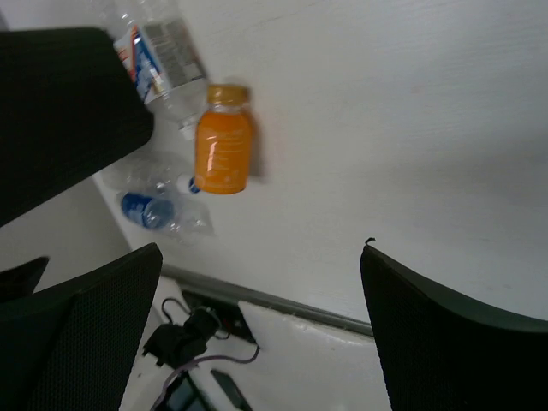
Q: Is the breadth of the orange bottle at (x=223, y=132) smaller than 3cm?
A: No
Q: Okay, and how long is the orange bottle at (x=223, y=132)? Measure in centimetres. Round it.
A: 12cm, roughly.
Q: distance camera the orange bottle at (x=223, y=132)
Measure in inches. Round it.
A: Roughly 15in from the viewpoint.
